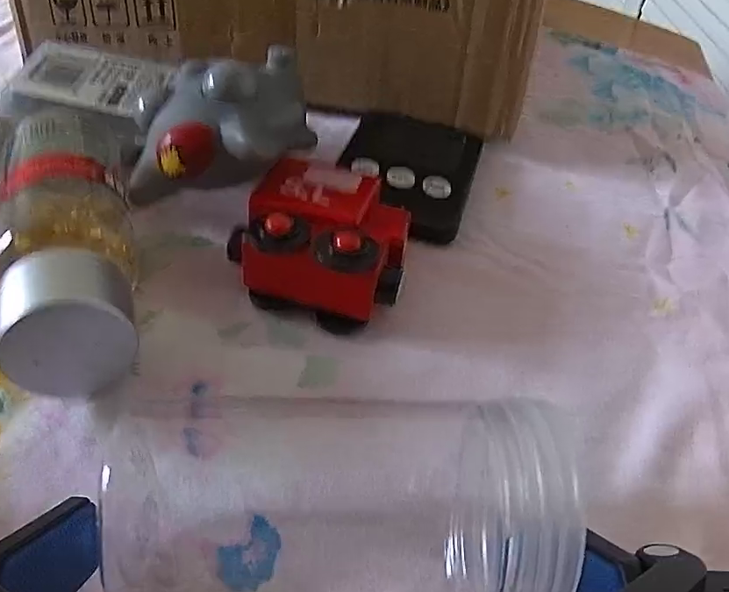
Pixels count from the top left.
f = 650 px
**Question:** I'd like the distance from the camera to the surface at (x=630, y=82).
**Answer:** Its depth is about 35 cm.

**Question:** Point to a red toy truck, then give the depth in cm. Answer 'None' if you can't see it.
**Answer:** (x=324, y=238), 19 cm

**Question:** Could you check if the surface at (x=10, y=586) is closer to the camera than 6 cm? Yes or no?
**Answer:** No.

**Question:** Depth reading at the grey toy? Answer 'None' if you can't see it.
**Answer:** The depth is 19 cm.

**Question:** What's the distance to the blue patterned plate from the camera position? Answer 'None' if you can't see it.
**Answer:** None

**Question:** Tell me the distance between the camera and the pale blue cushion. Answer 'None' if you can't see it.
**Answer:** None

